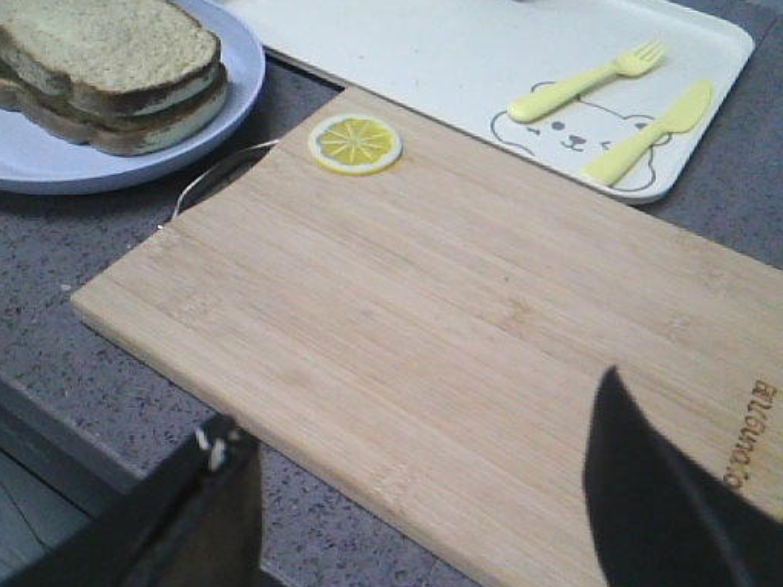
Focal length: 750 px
<question>In the image from the wrist camera, what shift lines the gripper up on the bread? [inches] Roughly is fine.</question>
<answer>8 inches left; 2 inches up</answer>
<question>Give the straight-line distance between the cutting board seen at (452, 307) and the tool tip. [inches] Roughly is fine.</question>
<answer>11 inches</answer>
<question>After a 30 inches push forward along its pointing axis, is the end effector still shy of the bread?</question>
<answer>No</answer>
